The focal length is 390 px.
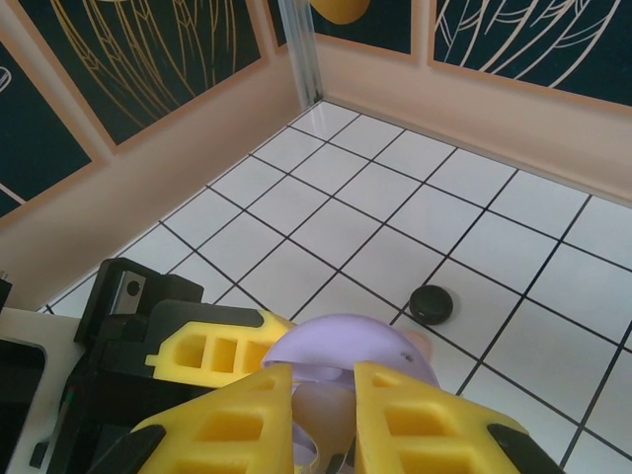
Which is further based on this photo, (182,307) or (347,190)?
(347,190)

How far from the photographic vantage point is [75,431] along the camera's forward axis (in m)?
0.124

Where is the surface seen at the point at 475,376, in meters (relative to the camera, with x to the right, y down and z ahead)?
(0.166, 0.141, 0.402)

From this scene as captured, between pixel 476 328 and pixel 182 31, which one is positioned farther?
pixel 182 31

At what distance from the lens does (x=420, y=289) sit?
0.459 m

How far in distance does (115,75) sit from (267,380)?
2.026 ft

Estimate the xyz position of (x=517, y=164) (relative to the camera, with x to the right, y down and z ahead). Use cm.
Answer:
(30.6, -11.6, 58.6)

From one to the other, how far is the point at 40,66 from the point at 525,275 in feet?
2.166

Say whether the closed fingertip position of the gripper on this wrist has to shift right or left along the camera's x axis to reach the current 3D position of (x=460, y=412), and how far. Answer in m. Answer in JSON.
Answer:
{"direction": "right", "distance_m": 0.023}

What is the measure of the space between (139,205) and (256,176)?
207mm

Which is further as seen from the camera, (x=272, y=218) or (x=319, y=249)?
(x=272, y=218)

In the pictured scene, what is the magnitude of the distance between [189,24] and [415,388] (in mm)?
679

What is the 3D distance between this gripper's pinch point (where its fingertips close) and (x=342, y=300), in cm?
39.7

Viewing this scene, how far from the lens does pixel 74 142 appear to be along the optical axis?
1.836ft

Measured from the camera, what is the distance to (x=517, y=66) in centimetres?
52.0

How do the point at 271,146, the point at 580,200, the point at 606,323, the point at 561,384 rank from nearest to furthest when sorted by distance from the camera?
the point at 561,384 < the point at 606,323 < the point at 580,200 < the point at 271,146

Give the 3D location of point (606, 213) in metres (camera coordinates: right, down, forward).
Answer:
(0.378, -0.035, 0.502)

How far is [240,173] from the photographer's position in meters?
0.686

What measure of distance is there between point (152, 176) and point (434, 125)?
494 millimetres

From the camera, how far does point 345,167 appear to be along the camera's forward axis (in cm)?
64.8

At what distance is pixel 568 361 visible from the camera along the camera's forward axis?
395mm

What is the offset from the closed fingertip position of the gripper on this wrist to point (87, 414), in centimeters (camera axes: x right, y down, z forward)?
(-7.7, 2.2, 3.3)

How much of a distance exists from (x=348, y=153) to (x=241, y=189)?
192mm

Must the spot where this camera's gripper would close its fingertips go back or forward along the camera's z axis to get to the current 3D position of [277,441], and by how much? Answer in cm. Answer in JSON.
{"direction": "back", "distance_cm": 3.4}

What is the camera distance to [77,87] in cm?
53.2

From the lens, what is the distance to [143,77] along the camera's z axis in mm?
590

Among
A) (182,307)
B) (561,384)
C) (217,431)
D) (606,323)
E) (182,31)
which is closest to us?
(217,431)
